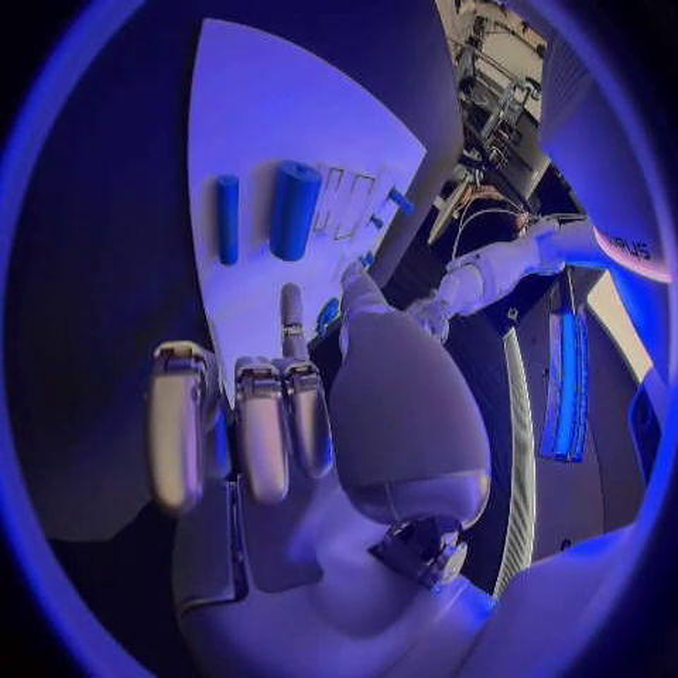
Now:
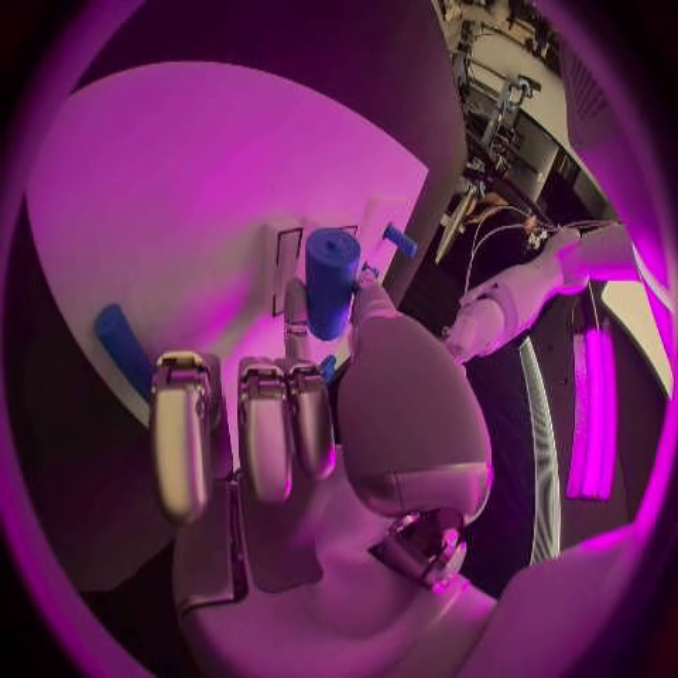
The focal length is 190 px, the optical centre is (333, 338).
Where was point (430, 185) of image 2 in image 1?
[427, 164]
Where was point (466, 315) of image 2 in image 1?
[451, 275]
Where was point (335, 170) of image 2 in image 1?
[362, 137]
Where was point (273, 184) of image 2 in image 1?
[327, 136]
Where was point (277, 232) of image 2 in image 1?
[327, 167]
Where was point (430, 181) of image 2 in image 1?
[427, 160]
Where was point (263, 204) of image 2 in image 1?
[320, 147]
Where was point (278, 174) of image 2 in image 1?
[331, 131]
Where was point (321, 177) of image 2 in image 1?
[353, 140]
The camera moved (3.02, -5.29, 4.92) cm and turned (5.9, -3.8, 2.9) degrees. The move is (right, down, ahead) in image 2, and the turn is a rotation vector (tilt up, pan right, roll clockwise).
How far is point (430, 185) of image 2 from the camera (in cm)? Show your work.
Match in image 1: (427, 164)
Lens distortion: too large to triangulate
Depth by eye ≈ 28.2 cm
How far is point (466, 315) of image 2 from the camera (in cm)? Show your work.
Match in image 1: (451, 275)
Lens distortion: too large to triangulate
Depth by eye ≈ 30.6 cm
